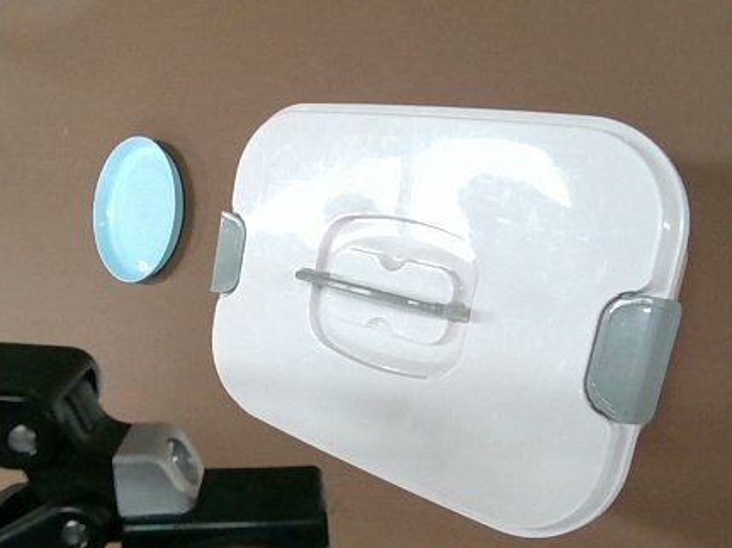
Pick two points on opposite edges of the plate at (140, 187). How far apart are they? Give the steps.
Physical size: about 18.2 cm
Opposite edges: (138, 136), (138, 280)
Apparent size = 280 - 136 = 144 px
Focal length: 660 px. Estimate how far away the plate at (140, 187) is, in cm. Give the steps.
Depth = focal length * physical size / apparent size = 660 * 18.2 / 144 = 83.4 cm
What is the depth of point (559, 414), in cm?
35.6
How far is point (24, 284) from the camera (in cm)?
106.7
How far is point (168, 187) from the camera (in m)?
0.798
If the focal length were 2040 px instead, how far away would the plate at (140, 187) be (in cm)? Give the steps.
Depth = focal length * physical size / apparent size = 2040 * 18.2 / 144 = 257.8 cm
